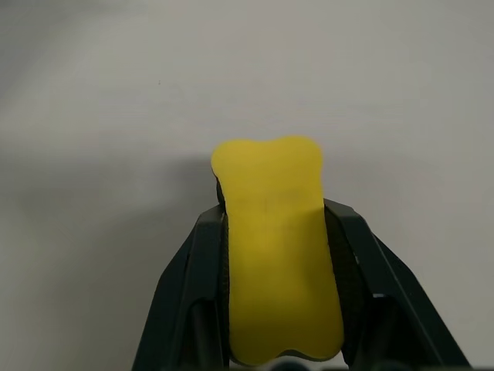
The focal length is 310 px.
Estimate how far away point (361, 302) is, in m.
0.064
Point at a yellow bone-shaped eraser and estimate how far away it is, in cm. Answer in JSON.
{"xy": [278, 247], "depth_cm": 8.1}
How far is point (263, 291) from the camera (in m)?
0.075
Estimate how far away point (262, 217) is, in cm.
8.6
